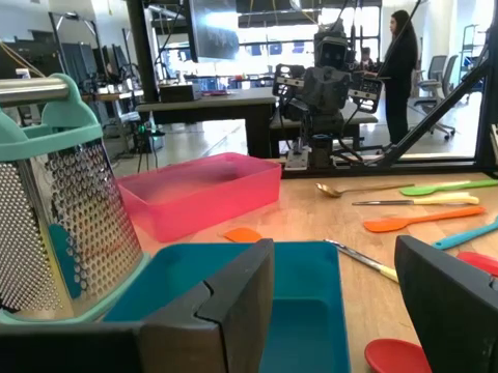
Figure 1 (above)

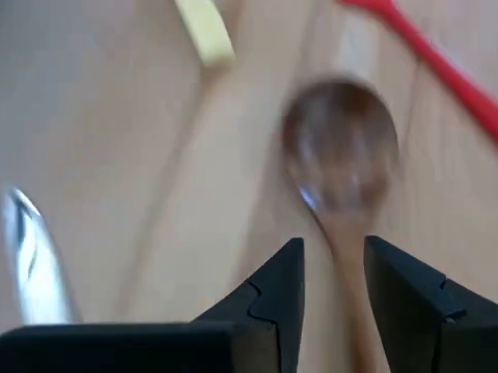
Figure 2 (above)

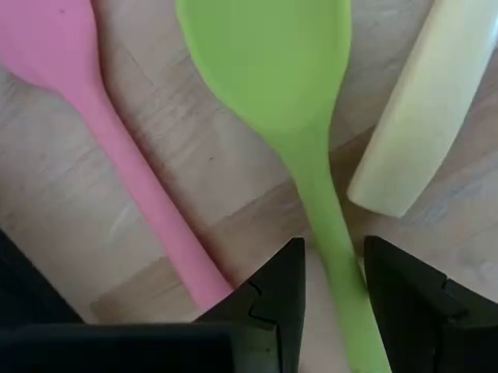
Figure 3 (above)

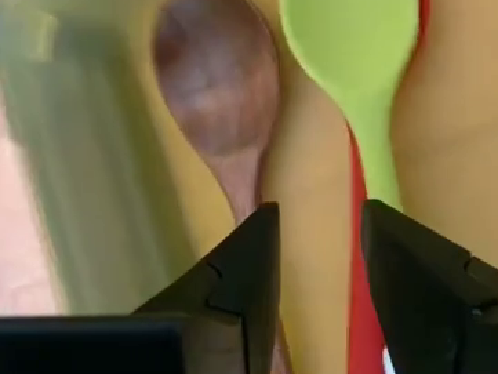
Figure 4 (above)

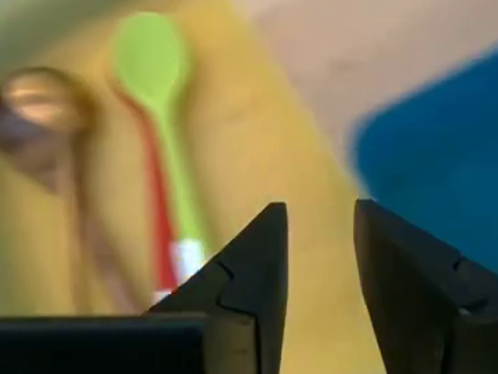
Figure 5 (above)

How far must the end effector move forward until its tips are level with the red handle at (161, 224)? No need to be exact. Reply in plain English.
The remaining forward travel before the fingers are even with the red handle at (161, 224) is 129 millimeters.
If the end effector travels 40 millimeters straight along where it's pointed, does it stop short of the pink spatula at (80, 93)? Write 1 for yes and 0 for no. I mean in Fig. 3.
0
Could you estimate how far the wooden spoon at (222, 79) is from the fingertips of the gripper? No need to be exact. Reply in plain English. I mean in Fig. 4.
From the end effector fingertips to the wooden spoon at (222, 79) it is 92 millimeters.
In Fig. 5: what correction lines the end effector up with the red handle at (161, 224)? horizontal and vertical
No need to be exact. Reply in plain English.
To line the gripper up with the red handle at (161, 224), it should move 75 millimeters to the left and 80 millimeters down.
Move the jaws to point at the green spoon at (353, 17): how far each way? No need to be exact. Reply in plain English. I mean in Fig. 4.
To center the green spoon at (353, 17) on the tool axis, the gripper moves 17 millimeters to the right and 42 millimeters up.
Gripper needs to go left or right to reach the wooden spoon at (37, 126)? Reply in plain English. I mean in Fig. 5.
The side of the gripper that the wooden spoon at (37, 126) is on is the left.
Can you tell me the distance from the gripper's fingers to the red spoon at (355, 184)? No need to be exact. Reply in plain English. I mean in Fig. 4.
The red spoon at (355, 184) lies roughly 63 millimeters from the fingertips.
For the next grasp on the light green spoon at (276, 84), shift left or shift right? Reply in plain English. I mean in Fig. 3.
Relative to the end effector, the light green spoon at (276, 84) falls on the left.
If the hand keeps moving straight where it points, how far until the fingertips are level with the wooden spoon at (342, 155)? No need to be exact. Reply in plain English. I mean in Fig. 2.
The remaining forward travel before the fingers are even with the wooden spoon at (342, 155) is 70 millimeters.
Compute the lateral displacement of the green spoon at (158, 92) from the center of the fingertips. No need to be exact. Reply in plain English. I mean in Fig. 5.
To be in line with the green spoon at (158, 92), the fingertips should slide 81 millimeters to the left.
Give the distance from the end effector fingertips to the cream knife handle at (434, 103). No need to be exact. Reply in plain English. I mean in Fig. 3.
From the end effector fingertips to the cream knife handle at (434, 103) it is 54 millimeters.
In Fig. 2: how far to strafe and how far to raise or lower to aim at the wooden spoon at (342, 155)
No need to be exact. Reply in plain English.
The horizontal and vertical correction to target the wooden spoon at (342, 155) is 11 millimeters to the right and 13 millimeters up.
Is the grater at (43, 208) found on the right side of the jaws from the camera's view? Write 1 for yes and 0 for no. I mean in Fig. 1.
0
